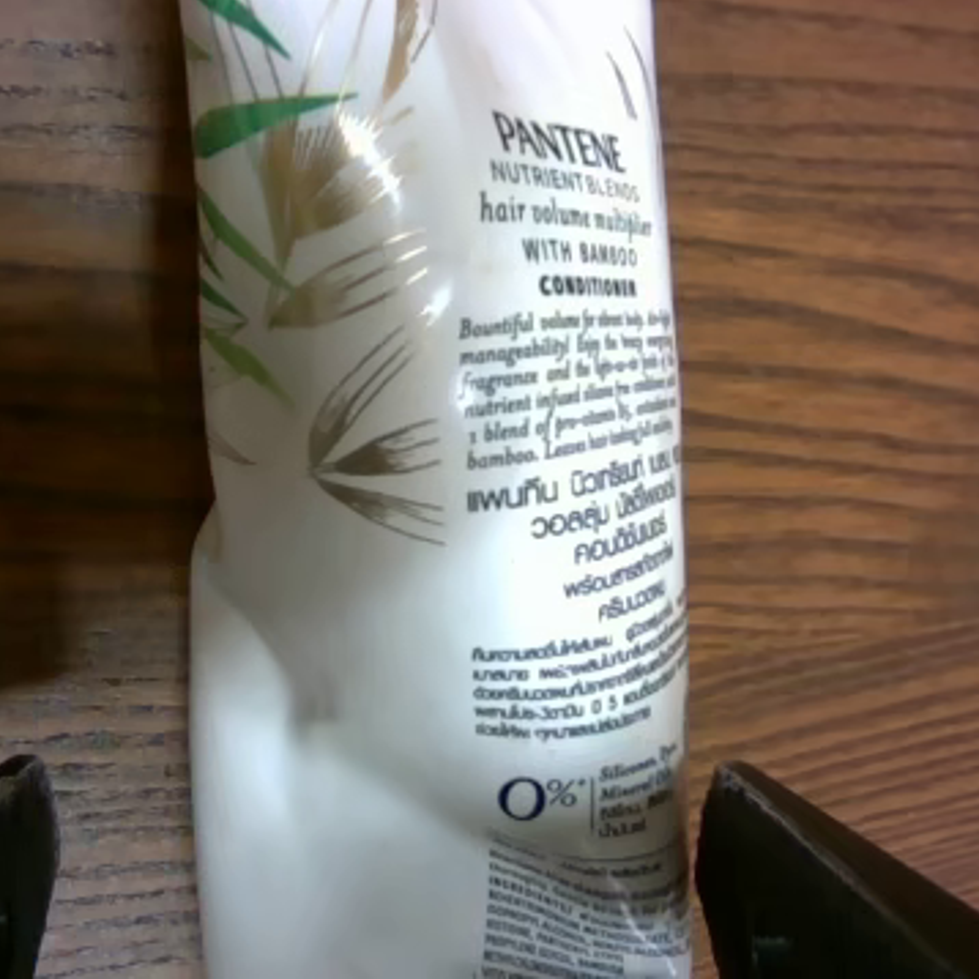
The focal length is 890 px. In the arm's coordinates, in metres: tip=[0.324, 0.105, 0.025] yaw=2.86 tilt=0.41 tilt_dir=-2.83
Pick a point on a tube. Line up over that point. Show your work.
Tube: at (441, 572)
Spot straight below the gripper: (372, 808)
Offset right in the picture ≈ 0.003 m
Offset up in the picture ≈ 0.029 m
Picture right, in the arm's axes = (cos(yaw), sin(yaw)) = (cos(2.86), sin(2.86)) = (-0.961, 0.278)
Picture up, in the arm's axes = (-sin(yaw), cos(yaw)) = (-0.278, -0.961)
Move = offset right × picture right + offset up × picture up = 0.003 × (-0.961, 0.278) + 0.029 × (-0.278, -0.961) = (-0.011, -0.027) m
Goal = tip + move = (0.324, 0.105) + (-0.011, -0.027) = (0.313, 0.078) m
Distance to move = √((-0.011)² + (-0.027)²) = 0.029 m
Lined up to begin with (within 0.02 m)? 0.029 ≥ 0.02, so no
